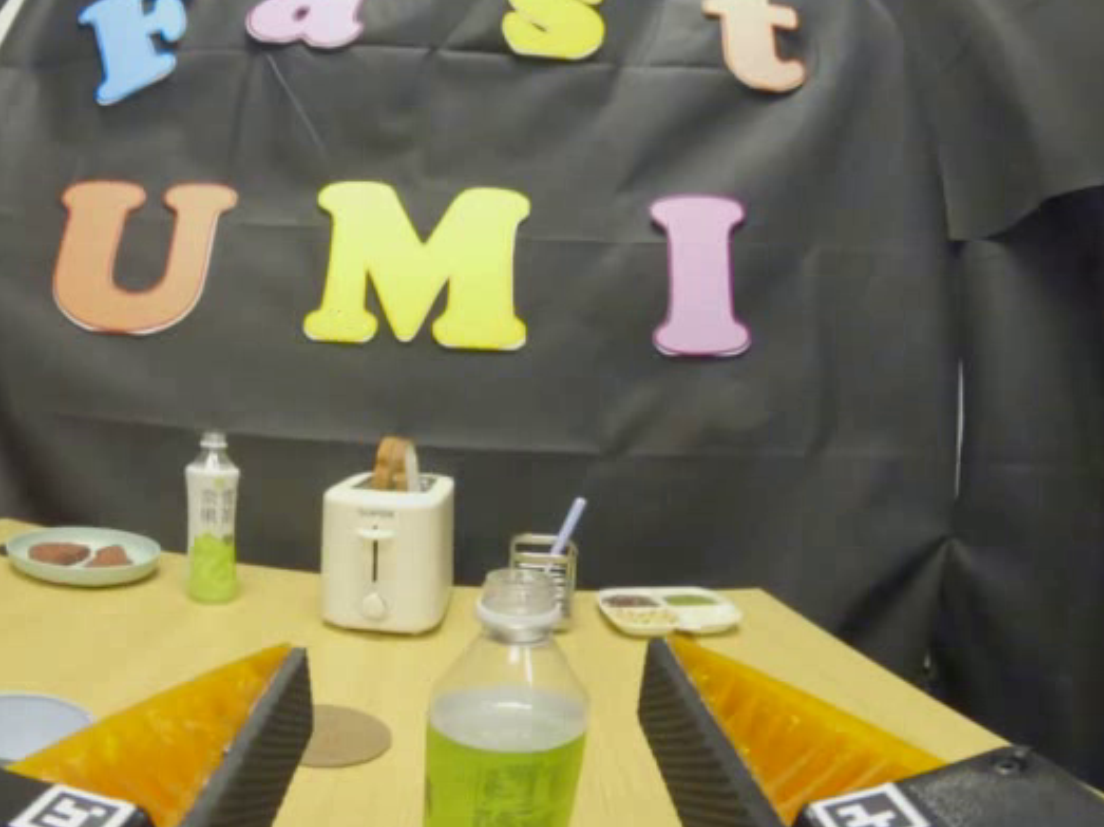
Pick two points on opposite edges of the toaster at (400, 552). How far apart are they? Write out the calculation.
Actual size ~ 13.1 cm
Edges: (321, 552), (452, 552)
Apparent size = 452 - 321 = 131 px
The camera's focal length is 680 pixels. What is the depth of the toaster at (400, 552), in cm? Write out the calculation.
Depth = focal length * actual size / apparent size = 680 * 13.1 / 131 = 68.0 cm
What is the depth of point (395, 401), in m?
0.980
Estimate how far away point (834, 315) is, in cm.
92.0
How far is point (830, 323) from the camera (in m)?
0.922
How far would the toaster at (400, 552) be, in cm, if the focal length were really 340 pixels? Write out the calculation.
Depth = focal length * actual size / apparent size = 340 * 13.1 / 131 = 34.0 cm
